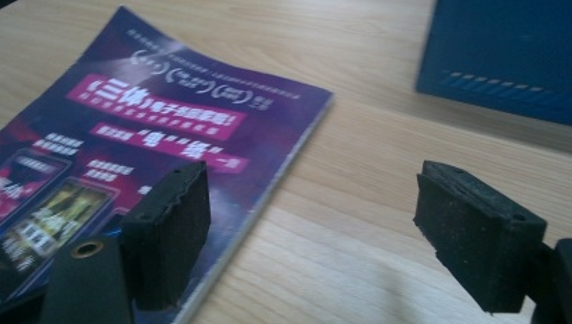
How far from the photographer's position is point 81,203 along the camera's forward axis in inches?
6.45

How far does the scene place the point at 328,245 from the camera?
14.1cm

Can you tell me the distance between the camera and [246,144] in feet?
0.573

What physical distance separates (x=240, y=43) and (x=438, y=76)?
6.28 inches

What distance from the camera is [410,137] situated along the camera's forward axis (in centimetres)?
17.3

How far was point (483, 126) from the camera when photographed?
0.560 feet

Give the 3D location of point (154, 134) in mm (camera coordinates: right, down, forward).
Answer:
(-82, -17, 189)

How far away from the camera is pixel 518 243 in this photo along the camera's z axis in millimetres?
60

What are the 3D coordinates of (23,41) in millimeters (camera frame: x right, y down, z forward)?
(-284, -130, 326)

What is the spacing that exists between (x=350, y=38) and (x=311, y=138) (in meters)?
0.109

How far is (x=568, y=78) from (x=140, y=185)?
0.226 m

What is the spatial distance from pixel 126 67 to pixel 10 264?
14.3cm

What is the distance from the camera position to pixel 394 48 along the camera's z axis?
0.226 m

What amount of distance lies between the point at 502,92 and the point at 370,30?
0.116 m

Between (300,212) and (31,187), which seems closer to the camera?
(300,212)

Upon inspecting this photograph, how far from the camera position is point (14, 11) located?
0.383 m

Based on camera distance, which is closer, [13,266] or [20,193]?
[13,266]

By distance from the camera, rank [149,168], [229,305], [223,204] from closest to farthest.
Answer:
1. [229,305]
2. [223,204]
3. [149,168]

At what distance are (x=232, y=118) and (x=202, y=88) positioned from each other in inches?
1.61

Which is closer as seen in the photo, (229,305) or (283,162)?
(229,305)

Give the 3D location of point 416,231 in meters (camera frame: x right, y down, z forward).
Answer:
(0.060, 0.032, 0.139)

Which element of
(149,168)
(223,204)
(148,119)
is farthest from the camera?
(148,119)

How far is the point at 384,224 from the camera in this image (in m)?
0.144
